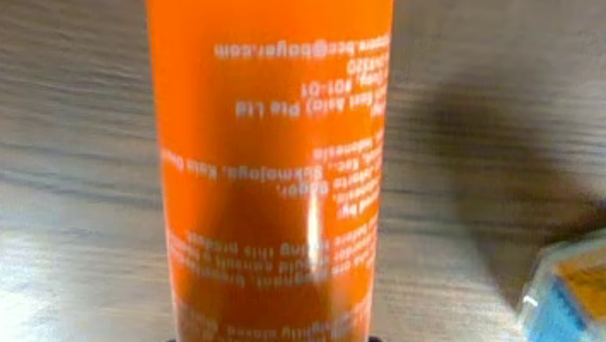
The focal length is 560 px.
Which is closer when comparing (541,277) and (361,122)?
(361,122)

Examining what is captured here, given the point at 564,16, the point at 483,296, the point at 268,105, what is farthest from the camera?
the point at 483,296

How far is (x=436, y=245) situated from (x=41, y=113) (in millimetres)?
104

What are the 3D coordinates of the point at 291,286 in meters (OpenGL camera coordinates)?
(-0.001, -0.013, -0.064)

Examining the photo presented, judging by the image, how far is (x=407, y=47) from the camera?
126 mm

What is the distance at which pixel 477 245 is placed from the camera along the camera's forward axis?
146 millimetres

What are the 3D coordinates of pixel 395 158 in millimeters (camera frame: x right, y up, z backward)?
(22, 3, -136)

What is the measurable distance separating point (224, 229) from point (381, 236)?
0.288 ft

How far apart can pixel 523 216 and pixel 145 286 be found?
0.331 feet

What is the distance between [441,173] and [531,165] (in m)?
0.022

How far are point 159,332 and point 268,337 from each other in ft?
0.330

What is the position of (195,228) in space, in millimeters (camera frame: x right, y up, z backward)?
(-13, -7, -64)

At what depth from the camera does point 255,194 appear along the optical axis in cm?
6.0

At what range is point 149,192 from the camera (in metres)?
0.139

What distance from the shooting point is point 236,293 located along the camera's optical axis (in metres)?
0.064

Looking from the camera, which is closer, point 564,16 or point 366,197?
point 366,197

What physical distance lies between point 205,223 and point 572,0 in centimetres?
10.1

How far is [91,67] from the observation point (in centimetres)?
12.7

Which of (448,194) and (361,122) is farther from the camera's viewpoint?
(448,194)

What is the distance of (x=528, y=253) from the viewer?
147mm

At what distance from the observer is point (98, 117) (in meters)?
0.131

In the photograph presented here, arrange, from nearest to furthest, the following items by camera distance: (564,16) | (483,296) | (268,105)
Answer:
(268,105), (564,16), (483,296)

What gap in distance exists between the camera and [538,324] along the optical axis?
142 millimetres
